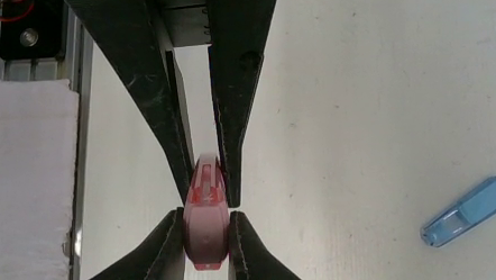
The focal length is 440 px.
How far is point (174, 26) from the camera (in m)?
0.18
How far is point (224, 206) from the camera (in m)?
0.14
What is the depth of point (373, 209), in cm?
39.8
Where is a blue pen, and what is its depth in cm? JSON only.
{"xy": [494, 193], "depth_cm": 37.6}
